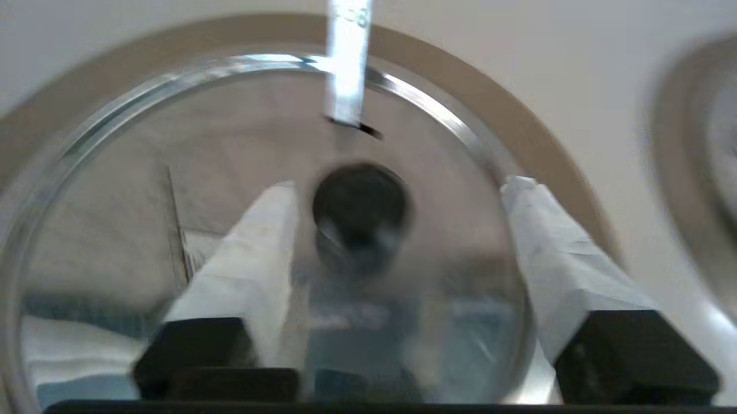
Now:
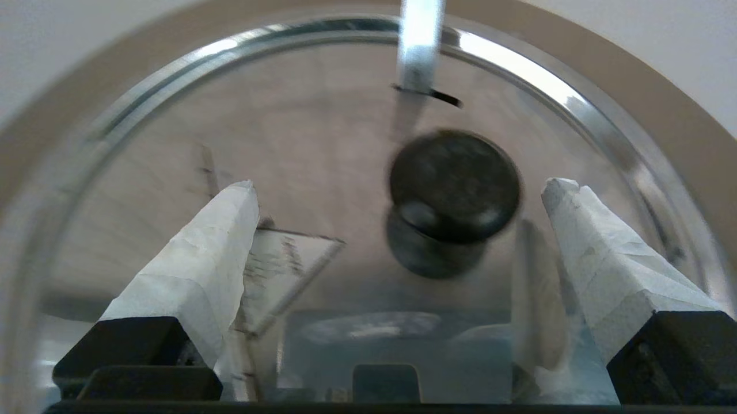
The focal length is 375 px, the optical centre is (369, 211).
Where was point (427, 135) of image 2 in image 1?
[350, 165]
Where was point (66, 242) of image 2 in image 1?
[41, 245]
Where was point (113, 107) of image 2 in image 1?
[80, 126]
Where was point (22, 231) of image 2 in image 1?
[1, 235]
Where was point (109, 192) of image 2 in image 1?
[78, 202]
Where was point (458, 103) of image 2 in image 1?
[379, 135]
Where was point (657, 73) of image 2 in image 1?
[532, 117]
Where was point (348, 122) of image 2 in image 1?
[288, 147]
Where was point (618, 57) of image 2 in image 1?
[505, 102]
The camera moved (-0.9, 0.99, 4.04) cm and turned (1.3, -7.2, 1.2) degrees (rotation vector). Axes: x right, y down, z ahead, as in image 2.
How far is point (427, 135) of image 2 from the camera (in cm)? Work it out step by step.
Same point in image 1: (350, 165)
Lens distortion: small
Corrected for the turn = (350, 165) rotated by (-1.3, 7.2, -1.2) degrees = (396, 173)
Disparity in y = 173 - 135 = 38 px
Pixels from centre = 173 - 211 = -38 px
Depth = (focal length * move down - pixels from centre * move ahead) / disparity = (375 * 0.99 - (-38) * 4.04) / 38 = (371.25 - (-153.52)) / 38 = 524.77 / 38 = 13.8 cm
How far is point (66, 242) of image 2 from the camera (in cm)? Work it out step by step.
Same point in image 1: (41, 245)
Lens distortion: small
Corrected for the turn = (41, 245) rotated by (-1.3, 7.2, -1.2) degrees = (116, 256)
Disparity in x = 116 - 66 = 50 px
Pixels from centre = 116 - 369 = -253 px
Depth = (focal length * move right - pixels from centre * move ahead) / disparity = (375 * (-0.9) - (-253) * 4.04) / 50 = (-337.5 - (-1022.12)) / 50 = 684.62 / 50 = 13.7 cm
